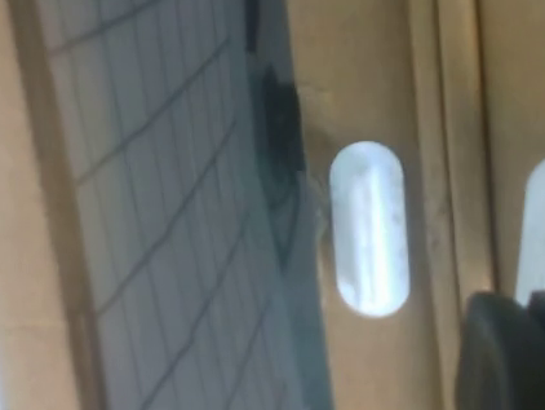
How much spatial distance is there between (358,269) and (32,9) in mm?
112

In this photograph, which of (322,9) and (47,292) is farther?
(47,292)

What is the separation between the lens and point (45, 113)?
8.39 inches

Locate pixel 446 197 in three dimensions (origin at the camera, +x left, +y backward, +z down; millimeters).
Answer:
(-38, -172, -2)

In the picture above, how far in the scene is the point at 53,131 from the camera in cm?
21.5

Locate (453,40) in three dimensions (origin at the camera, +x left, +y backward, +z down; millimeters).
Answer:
(-37, -163, -34)

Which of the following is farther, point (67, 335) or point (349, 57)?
point (67, 335)

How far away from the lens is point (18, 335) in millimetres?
224

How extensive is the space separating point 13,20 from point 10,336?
0.091m

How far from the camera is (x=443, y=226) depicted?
174mm

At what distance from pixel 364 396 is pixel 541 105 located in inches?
3.15

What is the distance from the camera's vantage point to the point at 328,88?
7.01 inches

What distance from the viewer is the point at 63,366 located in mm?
221

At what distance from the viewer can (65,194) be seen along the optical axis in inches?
8.58

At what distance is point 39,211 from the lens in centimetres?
21.5

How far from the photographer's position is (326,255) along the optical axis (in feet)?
0.613

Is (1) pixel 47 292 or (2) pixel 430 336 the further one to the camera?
(1) pixel 47 292

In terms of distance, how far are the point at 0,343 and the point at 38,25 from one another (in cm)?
9.3

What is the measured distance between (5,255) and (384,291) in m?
0.110

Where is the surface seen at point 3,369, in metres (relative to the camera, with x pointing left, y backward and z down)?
(0.080, -0.229, 0.049)
